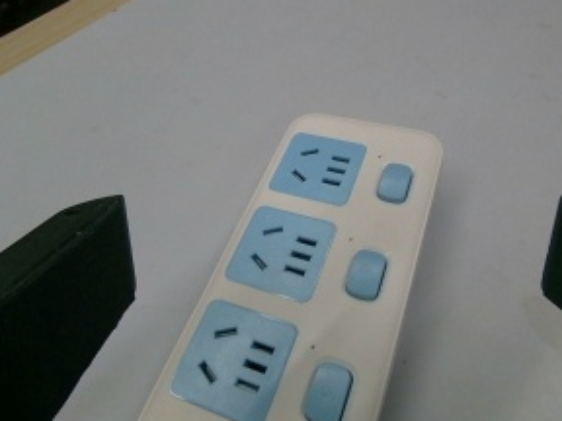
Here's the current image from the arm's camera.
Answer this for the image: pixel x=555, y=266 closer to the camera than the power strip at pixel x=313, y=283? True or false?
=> True
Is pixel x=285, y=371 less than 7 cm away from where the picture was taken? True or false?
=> False
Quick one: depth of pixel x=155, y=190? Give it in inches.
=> Close to 9.0 in.
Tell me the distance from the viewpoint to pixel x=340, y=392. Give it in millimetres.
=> Its depth is about 129 mm.
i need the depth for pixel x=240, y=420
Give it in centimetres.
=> Depth: 13.1 cm.
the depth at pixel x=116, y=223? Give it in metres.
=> That's 0.086 m.
